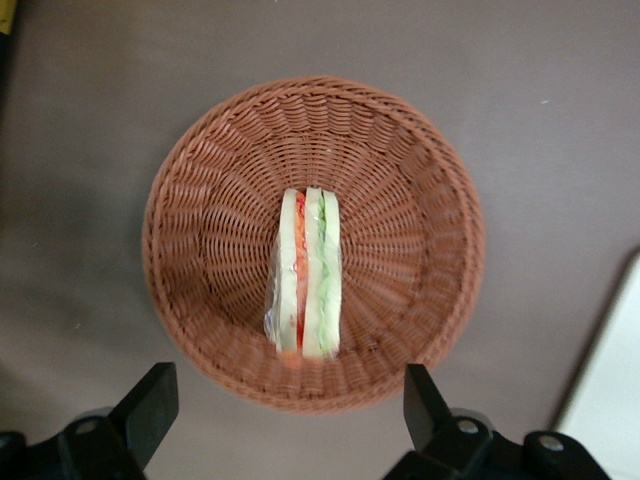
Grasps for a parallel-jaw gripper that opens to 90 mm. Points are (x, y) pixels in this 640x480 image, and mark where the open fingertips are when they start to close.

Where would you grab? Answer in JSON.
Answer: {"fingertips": [[264, 267], [353, 281]]}

